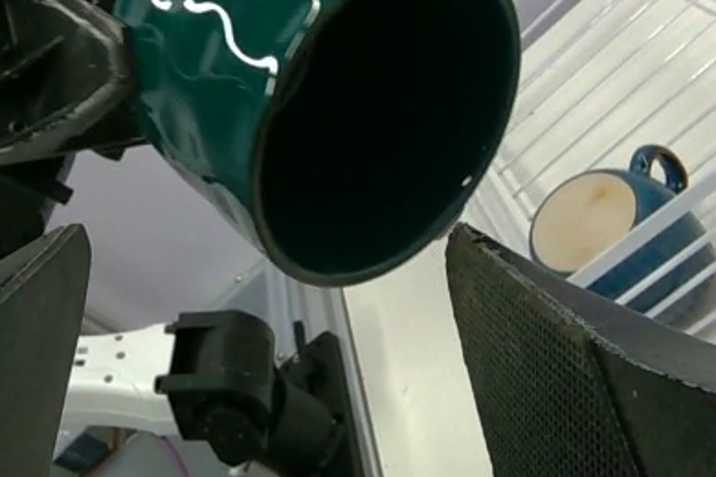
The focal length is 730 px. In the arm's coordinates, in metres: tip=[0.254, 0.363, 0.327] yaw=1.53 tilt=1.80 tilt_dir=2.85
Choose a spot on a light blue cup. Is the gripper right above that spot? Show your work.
Light blue cup: pixel (595, 208)
Spot straight below the gripper: below the image
Error right in the image ≈ 0.020 m
Error up in the image ≈ 0.191 m
Image right, in the arm's axes = (cos(yaw), sin(yaw)) = (cos(1.53), sin(1.53)) = (0.041, 0.999)
Image up, in the arm's axes = (-sin(yaw), cos(yaw)) = (-0.999, 0.041)
Move = error right × image right + error up × image up = 0.020 × (0.041, 0.999) + 0.191 × (-0.999, 0.041) = (-0.190, 0.028) m
Goal = tip + move = (0.254, 0.363) + (-0.190, 0.028) = (0.064, 0.391) m
Distance to move = √((-0.190)² + 0.028²) = 0.192 m
Lined up (within 0.02 m)? 0.192 ≥ 0.02, so no
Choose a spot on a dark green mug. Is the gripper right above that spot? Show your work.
Dark green mug: pixel (325, 65)
Spot straight below the gripper: below the image
Error right in the image ≈ 0.013 m
Error up in the image ≈ 0.078 m
Image right, in the arm's axes = (cos(yaw), sin(yaw)) = (cos(1.53), sin(1.53)) = (0.041, 0.999)
Image up, in the arm's axes = (-sin(yaw), cos(yaw)) = (-0.999, 0.041)
Move = error right × image right + error up × image up = 0.013 × (0.041, 0.999) + 0.078 × (-0.999, 0.041) = (-0.077, 0.016) m
Goal = tip + move = (0.254, 0.363) + (-0.077, 0.016) = (0.177, 0.379) m
Distance to move = √((-0.077)² + 0.016²) = 0.079 m
Lined up (within 0.02 m)? 0.079 ≥ 0.02, so no
